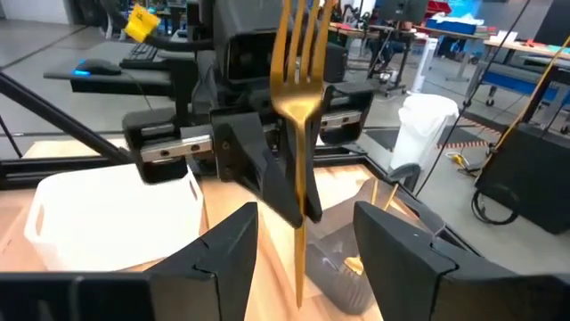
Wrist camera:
The axial distance from the jaws to the gold fork at pixel [301, 80] is 6cm.
Before approaching the gold fork at pixel [301, 80], the arm must first move 0cm left and 4cm up.
